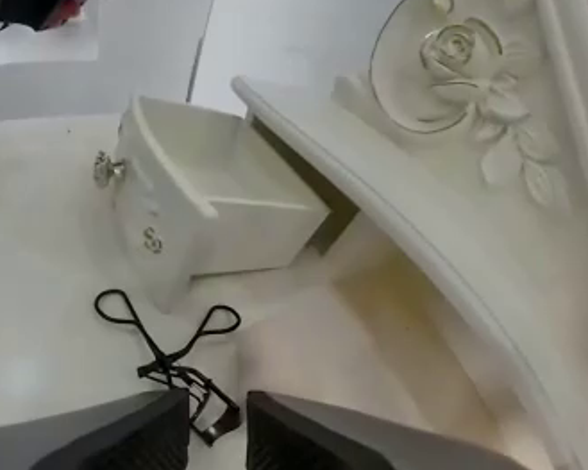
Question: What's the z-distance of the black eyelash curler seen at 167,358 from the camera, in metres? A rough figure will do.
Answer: Its depth is about 0.12 metres.

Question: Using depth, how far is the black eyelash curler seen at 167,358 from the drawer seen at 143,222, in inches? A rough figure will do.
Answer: They're about 3 inches apart.

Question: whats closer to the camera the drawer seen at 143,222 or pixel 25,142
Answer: The drawer seen at 143,222 is in front.

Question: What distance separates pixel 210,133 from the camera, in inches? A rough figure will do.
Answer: Approximately 9 inches.

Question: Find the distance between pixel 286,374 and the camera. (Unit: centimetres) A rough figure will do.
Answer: 15 centimetres from the camera.

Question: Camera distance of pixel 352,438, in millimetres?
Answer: Close to 72 millimetres.

